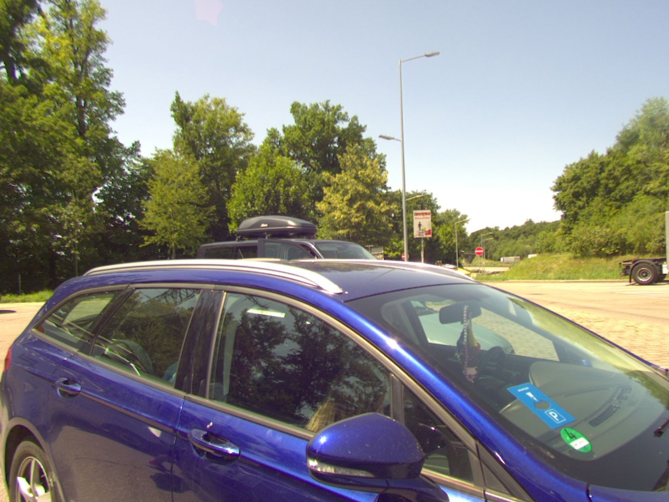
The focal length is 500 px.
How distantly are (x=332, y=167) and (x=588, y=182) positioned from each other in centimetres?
3717

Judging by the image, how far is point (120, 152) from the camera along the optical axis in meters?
42.9

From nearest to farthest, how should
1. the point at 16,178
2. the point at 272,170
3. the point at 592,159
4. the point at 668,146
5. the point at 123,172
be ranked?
the point at 16,178 → the point at 272,170 → the point at 123,172 → the point at 668,146 → the point at 592,159

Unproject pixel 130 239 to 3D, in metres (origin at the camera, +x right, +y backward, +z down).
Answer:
(-15.66, -38.44, -0.85)

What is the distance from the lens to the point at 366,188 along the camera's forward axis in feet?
82.2

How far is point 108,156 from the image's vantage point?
121 feet

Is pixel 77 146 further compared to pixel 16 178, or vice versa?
pixel 77 146

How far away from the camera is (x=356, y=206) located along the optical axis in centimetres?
2389

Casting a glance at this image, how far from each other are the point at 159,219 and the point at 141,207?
5924 mm

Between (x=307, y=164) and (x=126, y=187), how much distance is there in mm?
37190

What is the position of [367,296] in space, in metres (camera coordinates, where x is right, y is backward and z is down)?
(0.17, -2.54, 0.22)

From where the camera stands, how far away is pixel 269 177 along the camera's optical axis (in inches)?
1384

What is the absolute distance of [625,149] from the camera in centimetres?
4960

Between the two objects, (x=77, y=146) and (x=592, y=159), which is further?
(x=592, y=159)

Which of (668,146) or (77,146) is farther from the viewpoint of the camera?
(668,146)

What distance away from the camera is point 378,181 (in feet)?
80.8

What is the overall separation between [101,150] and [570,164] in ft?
144

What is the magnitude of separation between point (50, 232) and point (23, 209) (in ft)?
15.7

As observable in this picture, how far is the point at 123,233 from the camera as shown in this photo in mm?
42232

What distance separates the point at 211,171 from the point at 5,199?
19.3 metres

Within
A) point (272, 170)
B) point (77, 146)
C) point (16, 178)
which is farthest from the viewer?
point (272, 170)

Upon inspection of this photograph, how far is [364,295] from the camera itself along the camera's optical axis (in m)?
2.59

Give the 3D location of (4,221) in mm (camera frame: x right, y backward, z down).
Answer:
(-16395, -24814, -1416)
